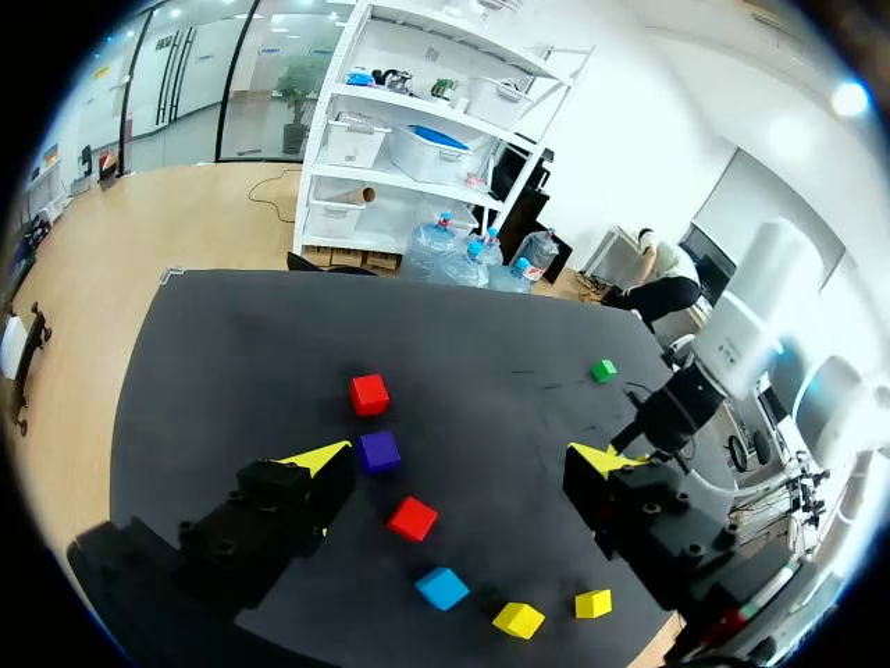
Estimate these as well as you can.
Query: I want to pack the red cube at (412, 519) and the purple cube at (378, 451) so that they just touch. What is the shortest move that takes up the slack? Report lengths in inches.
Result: about 1.3 inches
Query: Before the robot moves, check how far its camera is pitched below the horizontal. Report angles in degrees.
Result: about 42 deg
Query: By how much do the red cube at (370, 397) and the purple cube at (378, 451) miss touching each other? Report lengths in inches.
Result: about 1.1 inches
